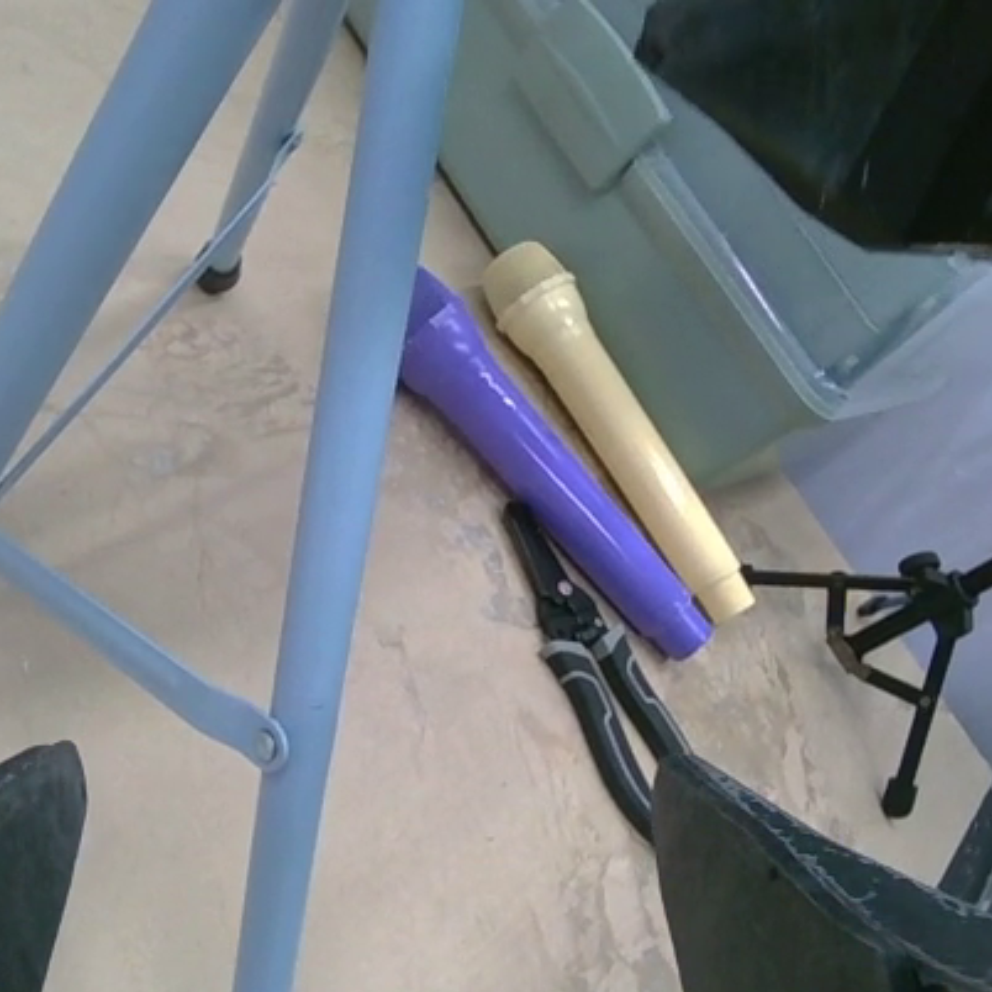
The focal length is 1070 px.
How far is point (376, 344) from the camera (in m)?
0.18
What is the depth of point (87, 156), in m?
0.21
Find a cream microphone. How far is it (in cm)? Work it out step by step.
Pixel: (531, 289)
Opposite edges: (506, 253), (721, 622)
Span in pixels = √((721 - 506)² + (622 - 253)²) = 427 px
Real span ≈ 23.0 cm
Distance from the camera = focal length × real span / span in pixels = 1070 × 23.0 / 427 = 57.6 cm
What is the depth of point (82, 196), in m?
0.21
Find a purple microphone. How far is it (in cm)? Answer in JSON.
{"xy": [452, 371], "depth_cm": 49.6}
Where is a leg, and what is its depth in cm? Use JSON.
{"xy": [430, 50], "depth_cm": 16.4}
